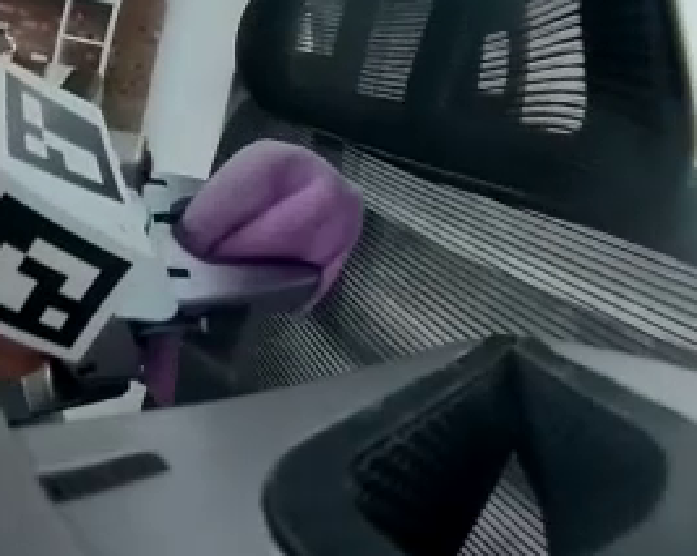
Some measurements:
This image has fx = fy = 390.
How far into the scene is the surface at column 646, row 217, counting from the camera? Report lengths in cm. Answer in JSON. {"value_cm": 12.3}
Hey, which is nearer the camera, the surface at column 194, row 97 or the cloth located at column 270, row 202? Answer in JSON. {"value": "cloth located at column 270, row 202"}
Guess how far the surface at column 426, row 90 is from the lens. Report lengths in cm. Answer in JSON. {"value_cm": 22.4}
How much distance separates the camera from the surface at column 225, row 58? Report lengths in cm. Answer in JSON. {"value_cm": 168.6}
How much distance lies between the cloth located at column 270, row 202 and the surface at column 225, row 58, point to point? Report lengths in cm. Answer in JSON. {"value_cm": 178.8}
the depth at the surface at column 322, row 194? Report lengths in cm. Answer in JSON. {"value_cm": 23.6}
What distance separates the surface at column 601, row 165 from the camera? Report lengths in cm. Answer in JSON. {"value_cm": 13.3}
